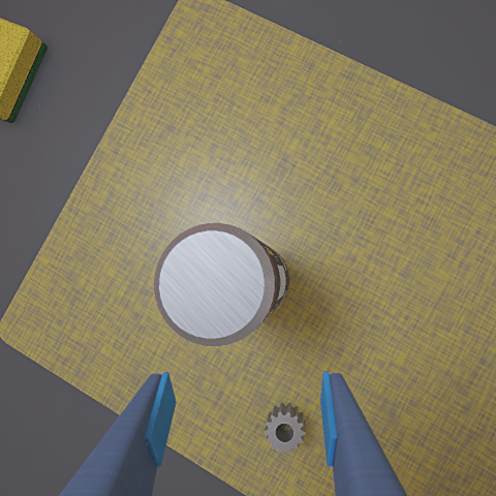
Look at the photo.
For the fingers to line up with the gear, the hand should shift 1.4 centimetres right.
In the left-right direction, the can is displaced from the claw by 1.5 centimetres left.
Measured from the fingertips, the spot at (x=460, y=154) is 25.2 centimetres away.
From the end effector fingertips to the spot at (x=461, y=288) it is 22.1 centimetres.
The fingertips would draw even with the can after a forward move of 5.4 centimetres.
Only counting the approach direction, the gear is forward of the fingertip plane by 8.1 centimetres.
